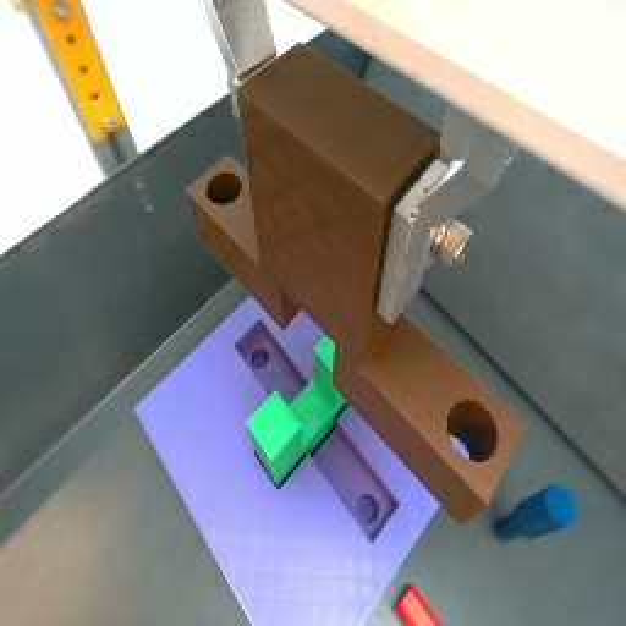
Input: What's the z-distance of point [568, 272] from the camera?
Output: around 0.370 m
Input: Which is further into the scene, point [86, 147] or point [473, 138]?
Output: point [86, 147]
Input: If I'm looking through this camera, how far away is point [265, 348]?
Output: around 0.395 m
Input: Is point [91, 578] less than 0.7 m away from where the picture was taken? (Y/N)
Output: Y
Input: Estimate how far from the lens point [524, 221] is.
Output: around 0.387 m
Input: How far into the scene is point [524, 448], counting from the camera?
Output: around 0.386 m
